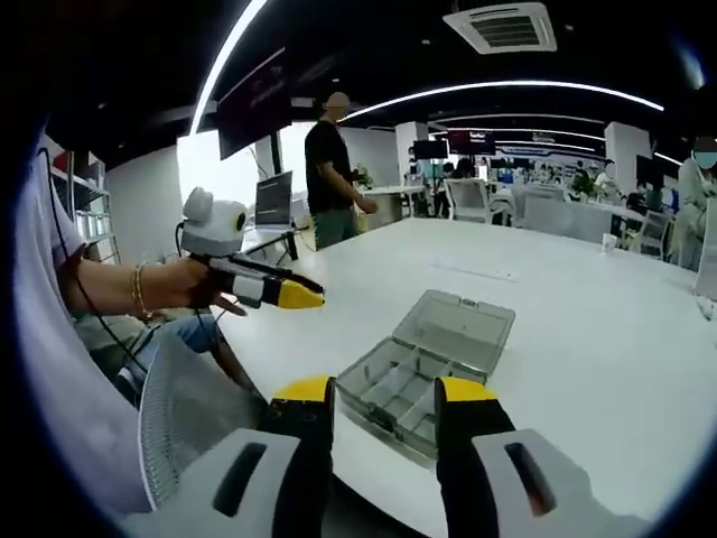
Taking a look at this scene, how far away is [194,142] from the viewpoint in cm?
293.8

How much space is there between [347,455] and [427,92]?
4.705 meters

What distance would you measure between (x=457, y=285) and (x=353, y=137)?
6.076 m

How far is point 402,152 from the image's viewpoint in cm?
595.6

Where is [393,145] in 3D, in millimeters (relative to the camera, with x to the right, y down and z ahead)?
(509, -3728, 6134)

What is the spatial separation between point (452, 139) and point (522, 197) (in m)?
1.346

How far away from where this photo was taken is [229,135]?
2.741 ft

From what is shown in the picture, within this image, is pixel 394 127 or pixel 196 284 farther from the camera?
pixel 394 127

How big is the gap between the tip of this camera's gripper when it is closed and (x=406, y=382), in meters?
0.219

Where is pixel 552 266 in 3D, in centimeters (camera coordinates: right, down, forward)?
(56.8, -2.3, 60.6)

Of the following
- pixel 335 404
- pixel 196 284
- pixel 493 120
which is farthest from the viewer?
pixel 493 120

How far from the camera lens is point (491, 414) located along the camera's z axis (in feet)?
0.220

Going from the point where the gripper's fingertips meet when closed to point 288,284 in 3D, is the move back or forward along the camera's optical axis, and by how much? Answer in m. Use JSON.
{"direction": "forward", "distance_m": 0.103}

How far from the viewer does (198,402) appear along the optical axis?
0.188 meters

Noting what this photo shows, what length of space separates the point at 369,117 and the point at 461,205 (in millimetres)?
4670

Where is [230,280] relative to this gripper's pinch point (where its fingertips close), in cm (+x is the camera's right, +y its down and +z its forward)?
(-16.3, -4.8, 8.4)

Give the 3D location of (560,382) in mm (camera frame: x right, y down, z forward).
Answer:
(277, 164, 245)

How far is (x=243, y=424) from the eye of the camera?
0.755ft

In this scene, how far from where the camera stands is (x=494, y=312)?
33.6 cm

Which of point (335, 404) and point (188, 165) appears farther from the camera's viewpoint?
point (188, 165)

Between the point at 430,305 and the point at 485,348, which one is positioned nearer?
the point at 485,348

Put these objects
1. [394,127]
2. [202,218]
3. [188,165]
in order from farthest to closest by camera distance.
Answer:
[394,127], [188,165], [202,218]

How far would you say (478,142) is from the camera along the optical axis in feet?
8.116

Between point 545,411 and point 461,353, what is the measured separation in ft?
0.516

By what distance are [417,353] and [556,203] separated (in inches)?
44.20

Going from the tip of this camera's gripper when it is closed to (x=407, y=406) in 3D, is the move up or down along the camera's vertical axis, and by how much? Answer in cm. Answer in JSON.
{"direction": "down", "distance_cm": 12.3}

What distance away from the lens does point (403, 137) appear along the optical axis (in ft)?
18.830
